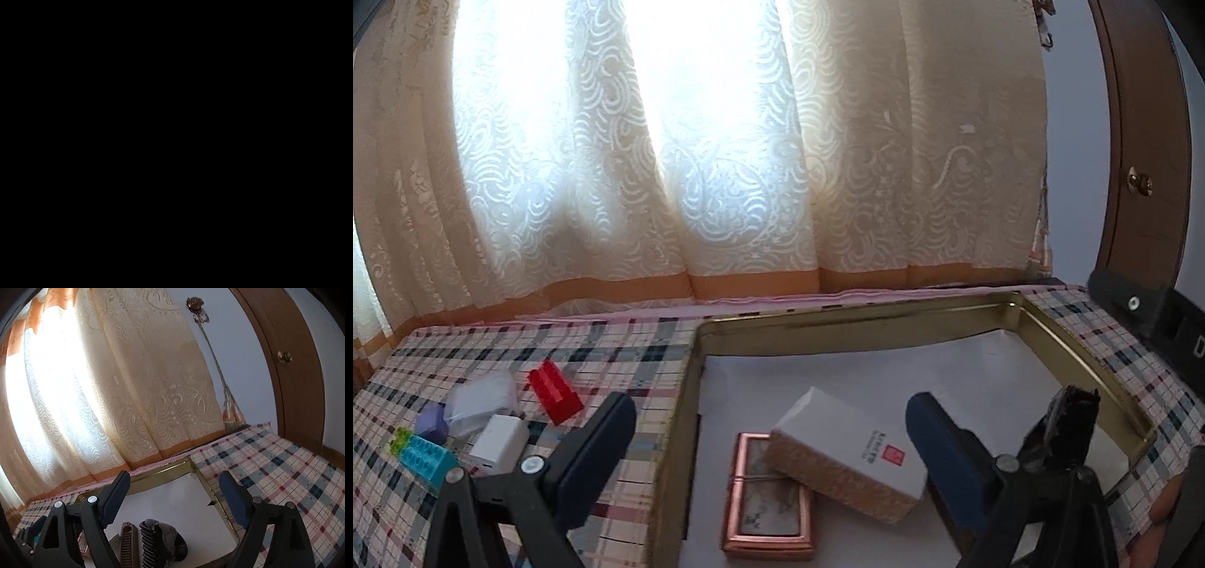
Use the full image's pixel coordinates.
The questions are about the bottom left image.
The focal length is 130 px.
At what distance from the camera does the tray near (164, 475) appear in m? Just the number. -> 0.261
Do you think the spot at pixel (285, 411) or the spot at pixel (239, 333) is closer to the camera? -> spot at pixel (239, 333)
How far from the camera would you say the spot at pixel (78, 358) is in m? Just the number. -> 0.262
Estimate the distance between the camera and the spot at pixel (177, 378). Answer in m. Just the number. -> 0.303
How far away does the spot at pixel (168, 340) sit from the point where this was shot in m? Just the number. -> 0.261
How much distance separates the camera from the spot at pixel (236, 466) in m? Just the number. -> 0.242
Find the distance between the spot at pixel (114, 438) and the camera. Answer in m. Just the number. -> 0.344
